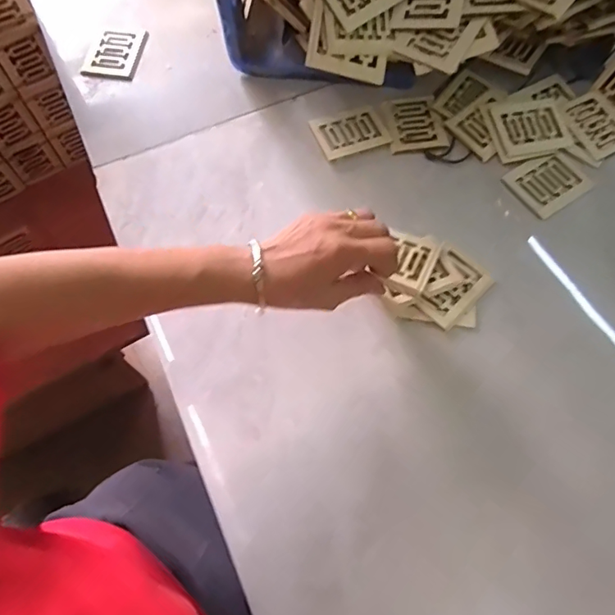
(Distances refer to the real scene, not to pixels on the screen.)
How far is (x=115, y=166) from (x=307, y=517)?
0.42 metres

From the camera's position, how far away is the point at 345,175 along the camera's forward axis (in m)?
0.55

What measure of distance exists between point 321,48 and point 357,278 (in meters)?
0.24

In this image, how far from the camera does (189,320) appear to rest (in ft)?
1.53

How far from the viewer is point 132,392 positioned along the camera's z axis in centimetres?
109.4

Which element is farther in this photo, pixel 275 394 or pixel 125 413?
pixel 125 413

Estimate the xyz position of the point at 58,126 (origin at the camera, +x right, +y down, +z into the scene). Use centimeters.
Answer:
(-38.8, -28.2, 76.6)

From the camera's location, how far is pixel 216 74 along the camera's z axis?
0.60m

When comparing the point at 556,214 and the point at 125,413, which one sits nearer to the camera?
the point at 556,214

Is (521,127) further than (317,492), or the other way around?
(521,127)

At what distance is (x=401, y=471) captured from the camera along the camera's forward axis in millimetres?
420

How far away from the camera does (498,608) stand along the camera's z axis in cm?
39.0

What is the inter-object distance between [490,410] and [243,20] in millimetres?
509

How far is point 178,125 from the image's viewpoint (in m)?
0.57

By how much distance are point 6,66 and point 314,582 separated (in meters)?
0.72

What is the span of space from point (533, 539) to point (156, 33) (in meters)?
0.70

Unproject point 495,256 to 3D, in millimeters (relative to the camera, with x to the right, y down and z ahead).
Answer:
(195, -53, 509)

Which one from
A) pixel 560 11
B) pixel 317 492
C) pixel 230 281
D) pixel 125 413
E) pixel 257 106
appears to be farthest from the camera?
pixel 125 413

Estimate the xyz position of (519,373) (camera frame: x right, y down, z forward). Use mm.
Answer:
(195, 61, 450)

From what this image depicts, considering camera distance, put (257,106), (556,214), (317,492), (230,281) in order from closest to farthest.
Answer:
(230,281) → (317,492) → (556,214) → (257,106)

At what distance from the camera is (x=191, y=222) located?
20.60 inches

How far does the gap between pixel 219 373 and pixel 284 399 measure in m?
0.07

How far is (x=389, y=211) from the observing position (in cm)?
53.4
